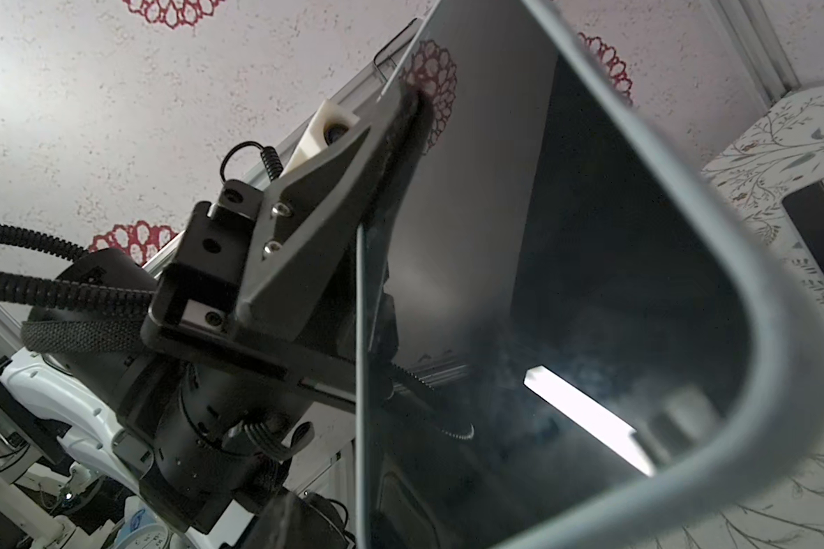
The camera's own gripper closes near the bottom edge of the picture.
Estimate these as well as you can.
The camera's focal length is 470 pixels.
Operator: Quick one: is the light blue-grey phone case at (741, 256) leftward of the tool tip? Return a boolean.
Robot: False
